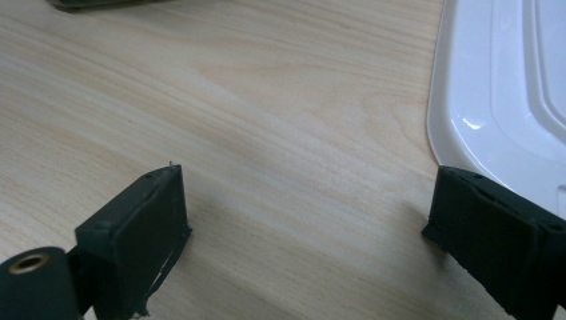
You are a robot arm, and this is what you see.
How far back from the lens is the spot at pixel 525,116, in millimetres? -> 114 mm
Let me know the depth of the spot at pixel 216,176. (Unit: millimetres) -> 109 mm
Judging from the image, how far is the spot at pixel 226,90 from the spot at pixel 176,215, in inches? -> 3 in
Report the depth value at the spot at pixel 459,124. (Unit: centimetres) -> 10 cm
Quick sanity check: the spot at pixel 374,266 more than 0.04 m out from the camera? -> yes
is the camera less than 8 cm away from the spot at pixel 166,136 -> no
